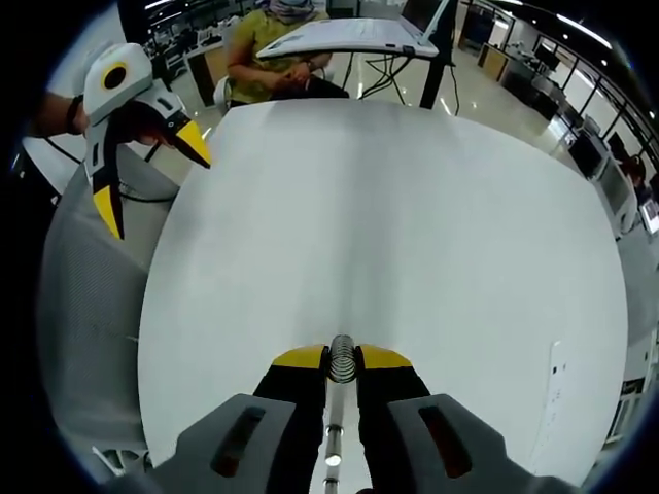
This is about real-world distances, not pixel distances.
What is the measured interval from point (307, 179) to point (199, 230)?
15.7 centimetres

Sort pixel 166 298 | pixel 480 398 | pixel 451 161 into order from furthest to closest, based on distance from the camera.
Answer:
pixel 451 161 → pixel 166 298 → pixel 480 398

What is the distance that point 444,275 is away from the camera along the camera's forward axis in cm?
22.0

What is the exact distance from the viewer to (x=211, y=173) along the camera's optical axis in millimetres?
279

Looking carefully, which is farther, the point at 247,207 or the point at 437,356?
the point at 247,207

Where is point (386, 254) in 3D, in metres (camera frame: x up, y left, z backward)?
(-0.003, -0.051, -0.229)

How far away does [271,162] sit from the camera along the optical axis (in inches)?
11.13

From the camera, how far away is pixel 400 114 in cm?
33.7

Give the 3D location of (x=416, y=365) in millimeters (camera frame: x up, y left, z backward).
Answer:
(-113, -76, -184)

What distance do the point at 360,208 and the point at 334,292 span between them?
104 millimetres

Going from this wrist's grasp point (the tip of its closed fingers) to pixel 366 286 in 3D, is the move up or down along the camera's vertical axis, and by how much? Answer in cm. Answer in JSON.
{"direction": "up", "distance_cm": 2.7}

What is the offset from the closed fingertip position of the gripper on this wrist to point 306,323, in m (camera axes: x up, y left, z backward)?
(-0.008, 0.035, -0.075)

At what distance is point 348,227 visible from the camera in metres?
0.241

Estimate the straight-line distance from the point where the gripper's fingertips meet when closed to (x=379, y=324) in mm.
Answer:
83

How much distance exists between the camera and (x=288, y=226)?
24.1 cm

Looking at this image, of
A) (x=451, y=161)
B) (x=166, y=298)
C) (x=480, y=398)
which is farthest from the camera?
(x=451, y=161)

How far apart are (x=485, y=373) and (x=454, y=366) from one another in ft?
0.154

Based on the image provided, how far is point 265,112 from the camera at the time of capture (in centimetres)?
34.2

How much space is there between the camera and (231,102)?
776mm

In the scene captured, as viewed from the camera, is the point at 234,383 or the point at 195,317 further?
the point at 195,317

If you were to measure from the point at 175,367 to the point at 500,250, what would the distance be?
0.431 metres

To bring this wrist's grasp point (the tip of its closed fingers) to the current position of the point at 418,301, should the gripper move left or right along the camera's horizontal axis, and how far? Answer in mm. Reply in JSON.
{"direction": "right", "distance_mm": 78}

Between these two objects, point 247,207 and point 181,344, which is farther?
point 247,207

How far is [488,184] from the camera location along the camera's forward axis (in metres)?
0.276

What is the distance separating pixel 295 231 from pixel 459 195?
0.741 ft

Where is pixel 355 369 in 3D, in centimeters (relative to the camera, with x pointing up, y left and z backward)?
(-6.1, -0.9, -10.1)

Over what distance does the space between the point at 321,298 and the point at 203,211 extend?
0.199 m
